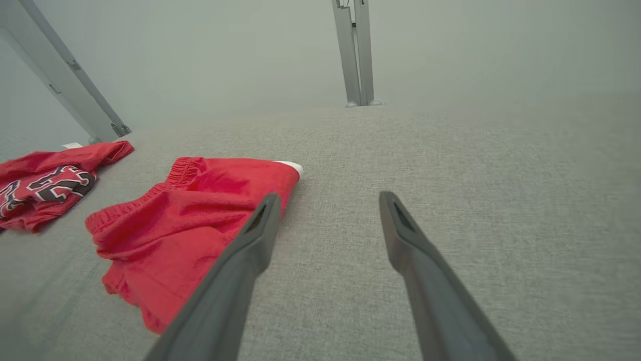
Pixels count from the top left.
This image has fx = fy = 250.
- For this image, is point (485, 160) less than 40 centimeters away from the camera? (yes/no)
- Yes
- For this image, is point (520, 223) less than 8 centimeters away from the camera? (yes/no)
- No
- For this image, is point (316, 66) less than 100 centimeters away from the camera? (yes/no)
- Yes
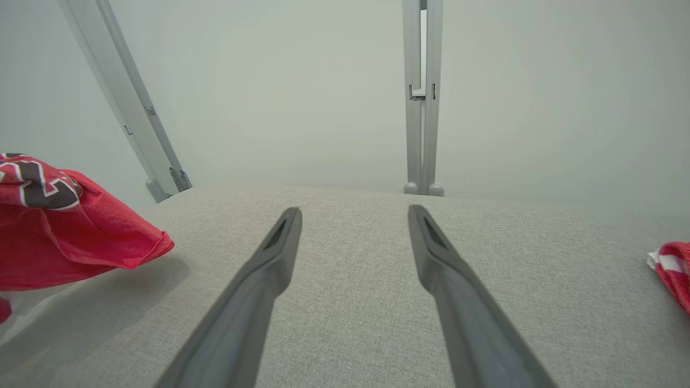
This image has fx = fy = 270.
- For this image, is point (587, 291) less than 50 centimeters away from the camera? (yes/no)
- Yes
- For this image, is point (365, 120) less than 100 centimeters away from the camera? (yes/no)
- Yes
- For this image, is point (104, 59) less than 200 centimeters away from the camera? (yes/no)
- Yes
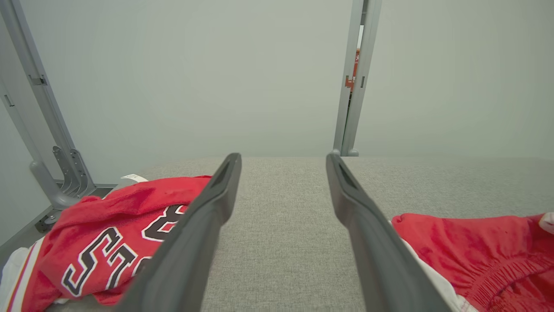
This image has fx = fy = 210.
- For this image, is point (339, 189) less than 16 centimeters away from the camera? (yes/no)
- Yes
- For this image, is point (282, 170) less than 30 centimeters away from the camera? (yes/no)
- No
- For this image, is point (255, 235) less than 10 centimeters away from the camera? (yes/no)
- No
